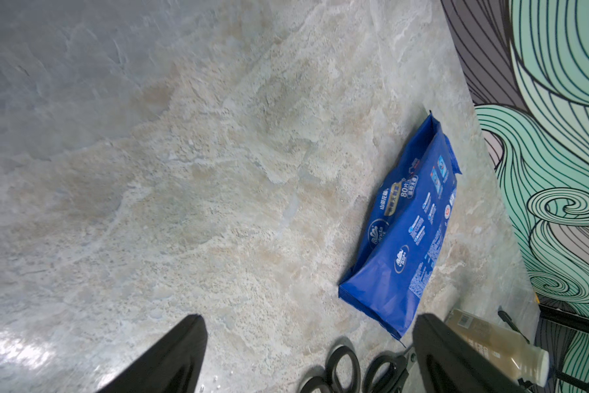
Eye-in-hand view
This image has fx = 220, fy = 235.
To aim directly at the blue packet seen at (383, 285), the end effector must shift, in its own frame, down.
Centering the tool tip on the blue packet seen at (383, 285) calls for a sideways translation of 73 millimeters to the right.
